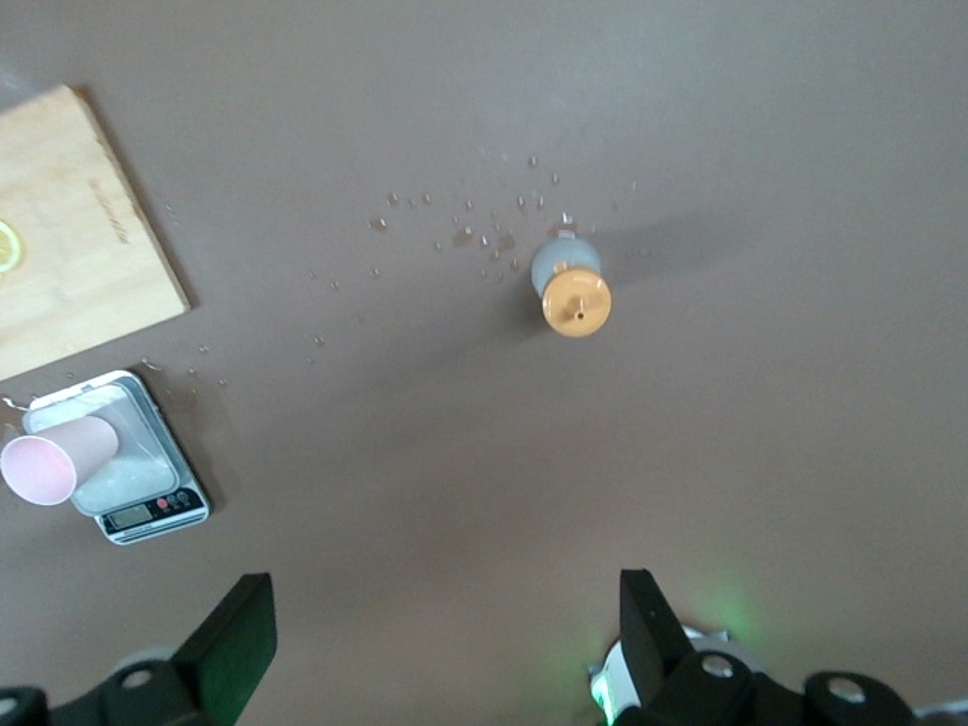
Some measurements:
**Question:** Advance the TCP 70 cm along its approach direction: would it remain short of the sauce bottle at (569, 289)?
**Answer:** Nope.

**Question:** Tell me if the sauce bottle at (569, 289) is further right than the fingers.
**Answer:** Yep.

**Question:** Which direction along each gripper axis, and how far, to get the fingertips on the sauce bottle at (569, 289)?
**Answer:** 7.6 cm right; 8.4 cm up; 29.2 cm forward.

